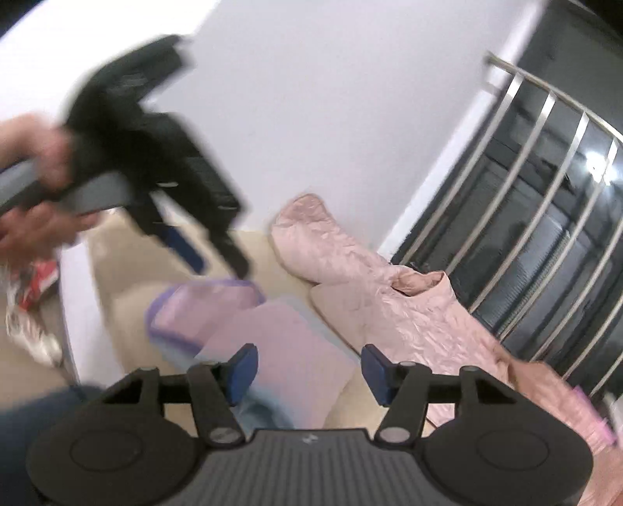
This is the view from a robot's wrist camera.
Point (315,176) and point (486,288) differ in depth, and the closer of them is point (315,176).
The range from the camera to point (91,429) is two inches.
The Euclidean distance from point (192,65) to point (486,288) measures thirty-four inches.
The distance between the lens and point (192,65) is ten inches.
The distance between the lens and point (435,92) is twenty-four inches.
